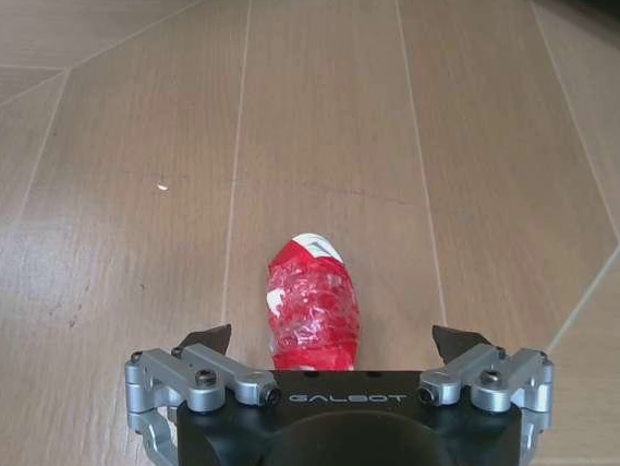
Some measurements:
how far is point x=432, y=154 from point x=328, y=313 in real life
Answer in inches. 7.0 inches
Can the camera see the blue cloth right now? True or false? false
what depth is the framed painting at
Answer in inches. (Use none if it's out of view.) none
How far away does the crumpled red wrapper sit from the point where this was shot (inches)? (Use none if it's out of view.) 7.7 inches
